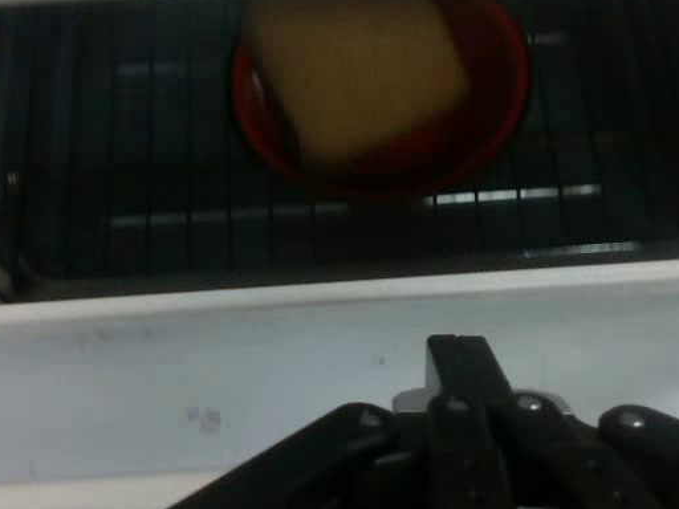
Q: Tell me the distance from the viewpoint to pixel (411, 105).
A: Pixel (411, 105) is at a depth of 44.3 cm.
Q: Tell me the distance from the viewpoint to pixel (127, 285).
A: Pixel (127, 285) is at a depth of 45.4 cm.
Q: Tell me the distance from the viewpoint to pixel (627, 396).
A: Pixel (627, 396) is at a depth of 43.5 cm.
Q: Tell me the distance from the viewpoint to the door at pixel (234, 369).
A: The door at pixel (234, 369) is at a depth of 44.8 cm.
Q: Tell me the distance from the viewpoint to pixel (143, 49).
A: Pixel (143, 49) is at a depth of 51.6 cm.
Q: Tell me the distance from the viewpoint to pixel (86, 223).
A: Pixel (86, 223) is at a depth of 47.4 cm.
